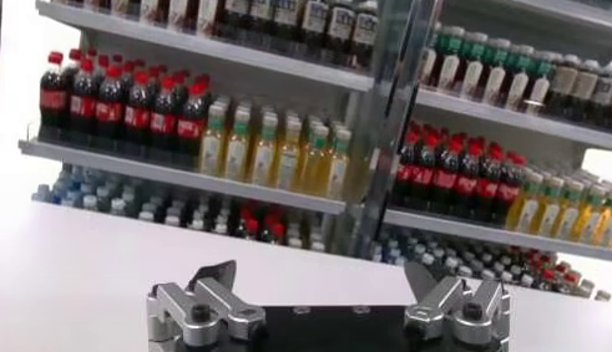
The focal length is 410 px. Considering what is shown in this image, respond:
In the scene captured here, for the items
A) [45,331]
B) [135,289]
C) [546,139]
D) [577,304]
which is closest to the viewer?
[45,331]

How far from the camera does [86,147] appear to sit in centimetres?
109.5

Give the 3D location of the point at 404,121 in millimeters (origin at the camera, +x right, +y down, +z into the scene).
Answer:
(254, -142, 1066)

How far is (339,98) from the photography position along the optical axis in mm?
1461

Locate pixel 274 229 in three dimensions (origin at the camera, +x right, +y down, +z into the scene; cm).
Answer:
(-9.3, 15.9, 122.9)

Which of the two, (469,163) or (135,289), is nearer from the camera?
(135,289)

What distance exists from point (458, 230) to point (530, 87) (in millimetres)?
486

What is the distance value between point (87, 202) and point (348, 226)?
28.70 inches

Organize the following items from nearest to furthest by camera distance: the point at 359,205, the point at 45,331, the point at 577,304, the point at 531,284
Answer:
the point at 45,331 → the point at 577,304 → the point at 359,205 → the point at 531,284

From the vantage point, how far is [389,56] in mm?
1078

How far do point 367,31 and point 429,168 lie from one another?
43.5 centimetres

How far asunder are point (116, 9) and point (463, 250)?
1331mm

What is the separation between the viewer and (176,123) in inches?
44.03

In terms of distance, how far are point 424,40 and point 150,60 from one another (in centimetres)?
88.5

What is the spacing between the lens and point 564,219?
1.310m

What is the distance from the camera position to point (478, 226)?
49.51 inches

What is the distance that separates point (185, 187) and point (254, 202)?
0.776 feet

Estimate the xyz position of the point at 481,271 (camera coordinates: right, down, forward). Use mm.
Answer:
(567, 309, 1340)

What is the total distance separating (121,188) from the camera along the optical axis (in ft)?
4.146

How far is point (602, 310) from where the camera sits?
692 millimetres

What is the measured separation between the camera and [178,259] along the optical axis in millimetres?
535

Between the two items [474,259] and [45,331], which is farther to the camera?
[474,259]

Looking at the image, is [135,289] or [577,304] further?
[577,304]
